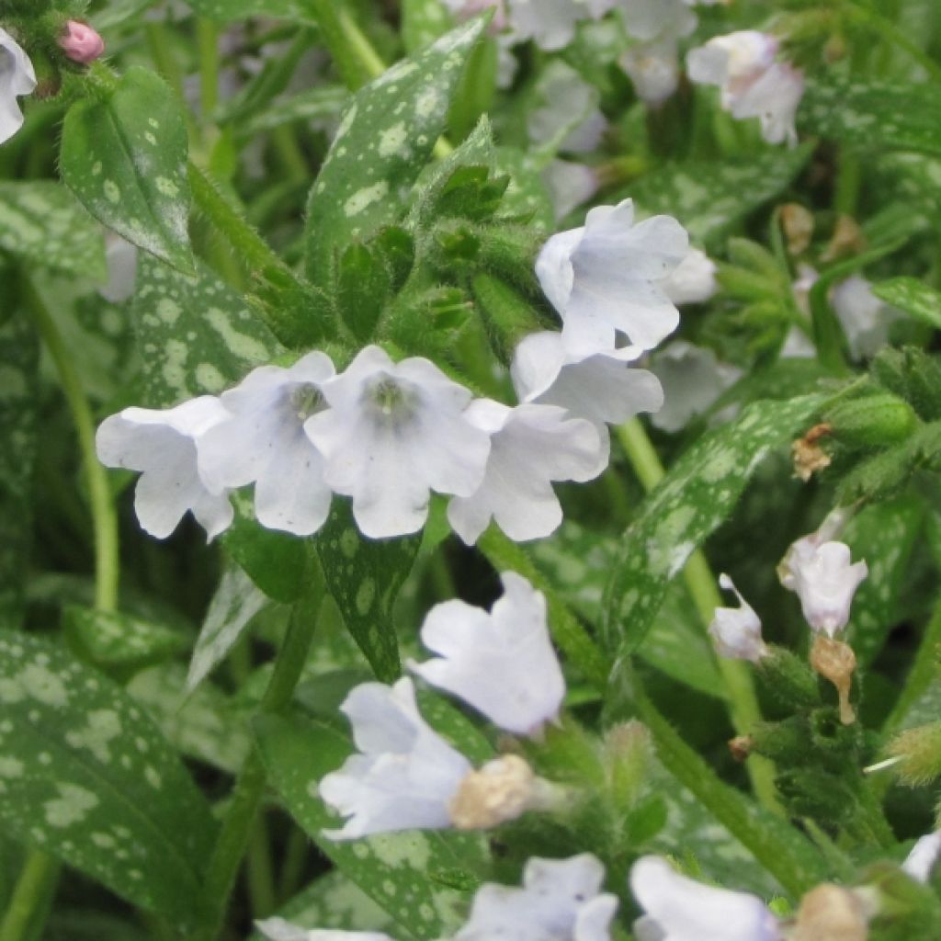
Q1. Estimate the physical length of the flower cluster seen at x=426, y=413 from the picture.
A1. About 5.1 cm.

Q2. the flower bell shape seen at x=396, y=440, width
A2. About 1.5 cm.

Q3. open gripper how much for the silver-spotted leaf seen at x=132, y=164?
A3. About 1.2 cm.

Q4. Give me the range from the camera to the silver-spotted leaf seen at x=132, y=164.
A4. About 21.4 cm.

